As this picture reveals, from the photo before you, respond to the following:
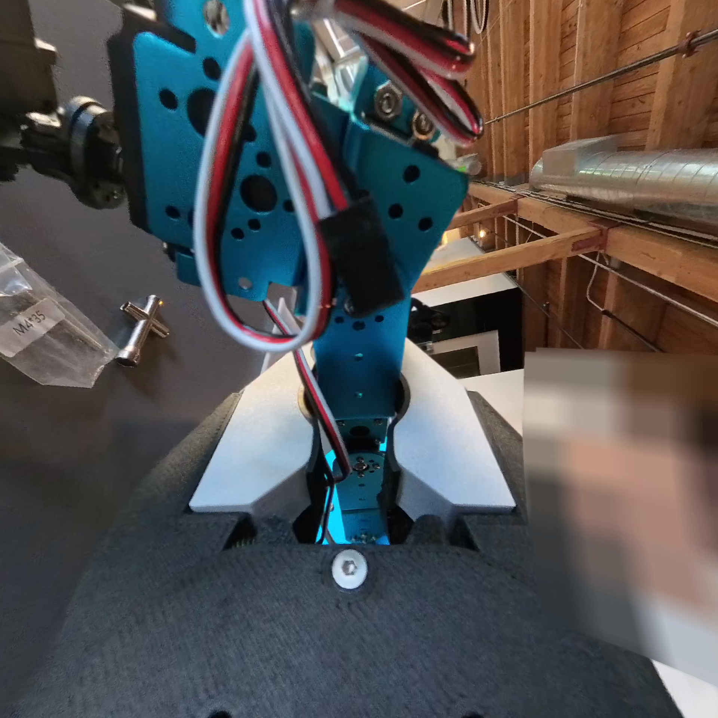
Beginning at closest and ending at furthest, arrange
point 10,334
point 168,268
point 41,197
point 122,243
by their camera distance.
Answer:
point 10,334 < point 41,197 < point 122,243 < point 168,268

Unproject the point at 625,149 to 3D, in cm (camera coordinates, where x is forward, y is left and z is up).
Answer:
(297.2, -262.5, 206.4)

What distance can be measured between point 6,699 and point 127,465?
0.260 ft

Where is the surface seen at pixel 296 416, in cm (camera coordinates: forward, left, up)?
(8.6, 1.8, -1.6)

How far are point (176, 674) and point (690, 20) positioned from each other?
3615 mm

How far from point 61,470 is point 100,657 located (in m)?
0.123

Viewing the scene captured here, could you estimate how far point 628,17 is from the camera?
267.8 centimetres

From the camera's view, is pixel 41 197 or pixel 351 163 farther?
pixel 41 197

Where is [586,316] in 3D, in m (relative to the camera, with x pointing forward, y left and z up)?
(4.287, -3.238, 0.599)

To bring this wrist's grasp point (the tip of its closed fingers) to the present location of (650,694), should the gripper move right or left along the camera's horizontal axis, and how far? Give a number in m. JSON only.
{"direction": "right", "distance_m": 0.040}

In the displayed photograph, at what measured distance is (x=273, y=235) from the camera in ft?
0.225

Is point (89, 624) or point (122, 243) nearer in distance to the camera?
point (89, 624)

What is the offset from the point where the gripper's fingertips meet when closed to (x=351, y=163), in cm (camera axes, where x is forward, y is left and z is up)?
(-9.6, 0.1, 2.2)

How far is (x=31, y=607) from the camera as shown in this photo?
0.361ft

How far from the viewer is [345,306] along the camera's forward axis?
7.5cm

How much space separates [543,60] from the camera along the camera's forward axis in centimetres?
380.5

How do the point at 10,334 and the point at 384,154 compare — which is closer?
the point at 384,154

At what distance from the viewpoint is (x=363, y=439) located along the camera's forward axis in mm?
116

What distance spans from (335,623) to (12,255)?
0.178 metres

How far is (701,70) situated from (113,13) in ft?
11.647

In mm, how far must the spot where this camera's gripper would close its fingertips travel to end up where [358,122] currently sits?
103

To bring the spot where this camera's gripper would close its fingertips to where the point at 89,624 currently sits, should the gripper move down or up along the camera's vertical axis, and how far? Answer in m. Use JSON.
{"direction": "down", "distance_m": 0.056}

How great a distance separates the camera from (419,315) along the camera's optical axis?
4.150m

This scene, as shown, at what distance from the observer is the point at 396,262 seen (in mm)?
68

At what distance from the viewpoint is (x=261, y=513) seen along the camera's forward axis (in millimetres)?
64

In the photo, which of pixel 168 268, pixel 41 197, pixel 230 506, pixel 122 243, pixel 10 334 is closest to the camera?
pixel 230 506

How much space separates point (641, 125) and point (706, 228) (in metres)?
1.487
